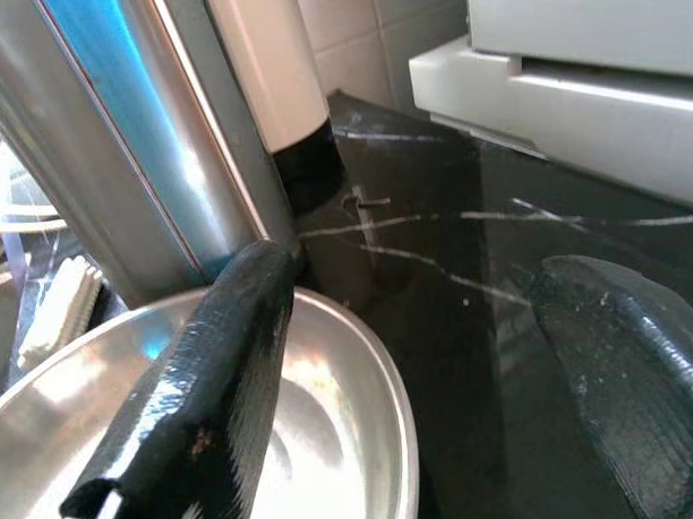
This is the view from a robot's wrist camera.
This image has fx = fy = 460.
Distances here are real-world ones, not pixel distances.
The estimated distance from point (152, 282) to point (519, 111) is 32.0 cm.
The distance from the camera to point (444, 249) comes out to 26.4 cm.
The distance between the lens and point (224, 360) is 6.1 cm.
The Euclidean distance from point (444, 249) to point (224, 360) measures 21.7 cm.
